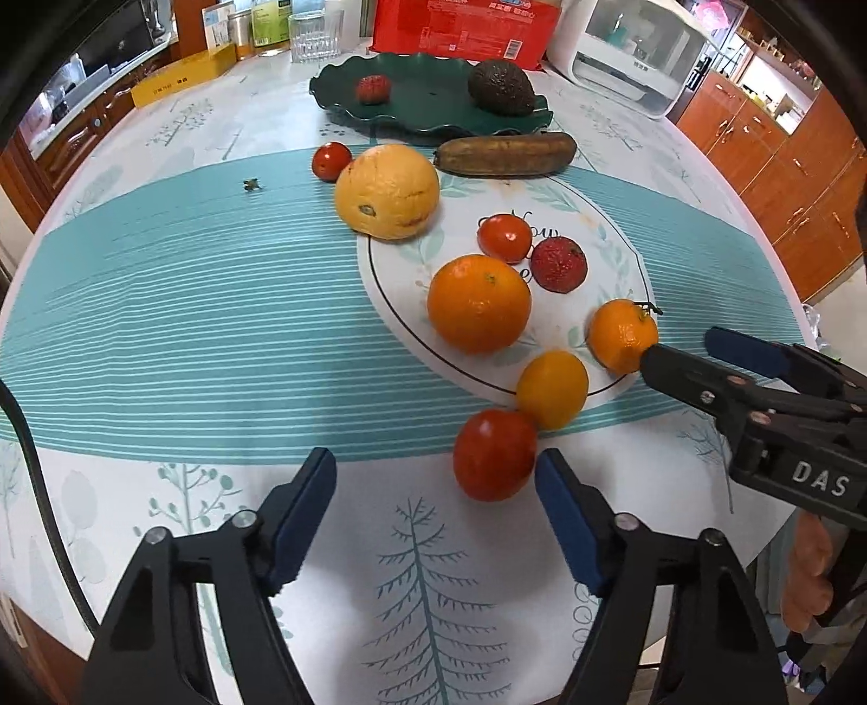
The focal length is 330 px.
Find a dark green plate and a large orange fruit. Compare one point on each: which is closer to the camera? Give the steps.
Dark green plate: pixel (432, 101), depth ≈ 25.0 cm
Large orange fruit: pixel (477, 297), depth ≈ 13.1 cm
Compare the depths: 13.1 < 25.0
Closer: large orange fruit
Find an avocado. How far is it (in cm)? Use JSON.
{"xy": [501, 89], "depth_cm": 22.3}
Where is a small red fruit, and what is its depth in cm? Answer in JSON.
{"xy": [558, 263], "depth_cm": 16.3}
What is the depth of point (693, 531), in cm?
13.7
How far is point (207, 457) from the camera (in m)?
0.121
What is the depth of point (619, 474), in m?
0.146
